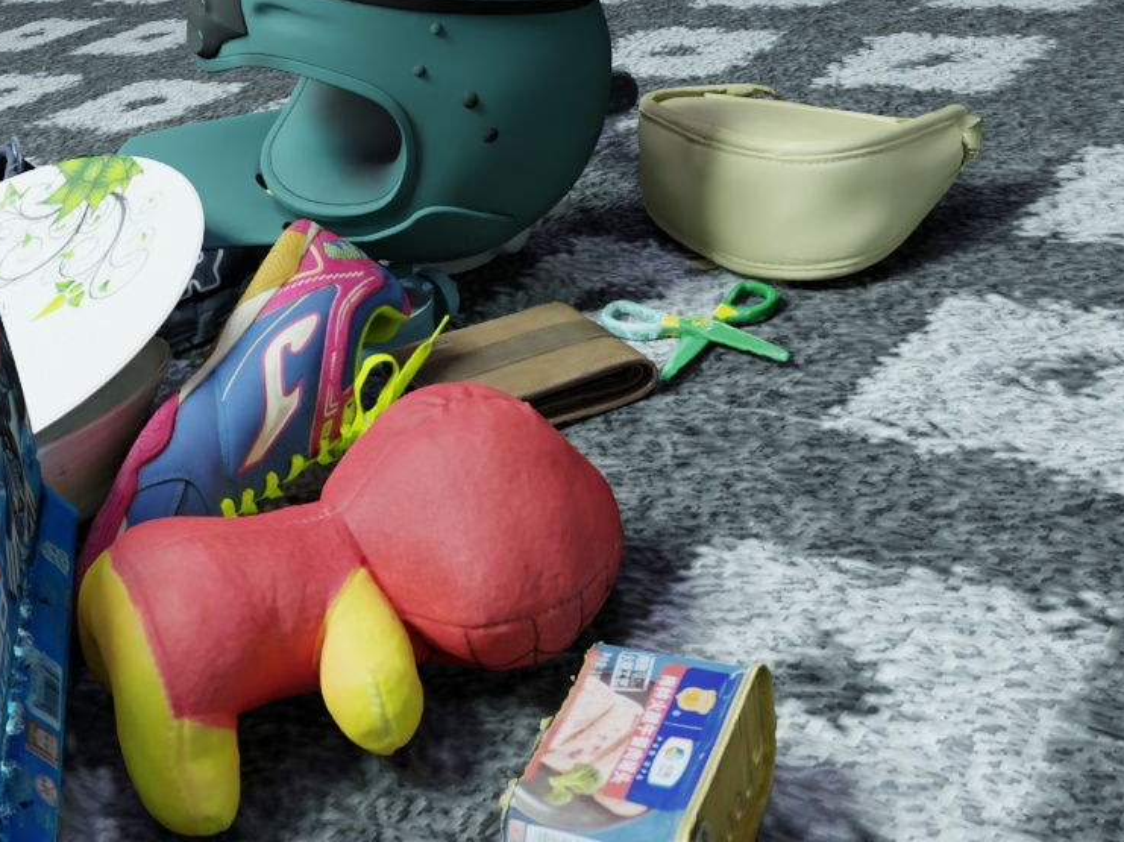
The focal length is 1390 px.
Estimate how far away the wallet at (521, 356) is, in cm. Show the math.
Endpoints: (441, 335), (653, 389)
Physical size ≈ 11.5 cm
Size in pixels = sqrt((653 - 441)^2 + (389 - 335)^2) = 219 px
Depth = focal length * physical size / size in pixels = 1390 * 11.5 / 219 = 73.0 cm
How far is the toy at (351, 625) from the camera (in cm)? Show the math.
Endpoints: (114, 721), (608, 485)
Physical size ≈ 21.0 cm
Size in pixels = sqrt((608 - 114)^2 + (721 - 485)^2) = 547 px
Depth = focal length * physical size / size in pixels = 1390 * 21.0 / 547 = 53.4 cm
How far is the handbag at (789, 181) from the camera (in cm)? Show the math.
Endpoints: (638, 116), (980, 148)
Physical size ≈ 21.8 cm
Size in pixels = sqrt((980 - 638)^2 + (148 - 116)^2) = 343 px
Depth = focal length * physical size / size in pixels = 1390 * 21.8 / 343 = 88.3 cm
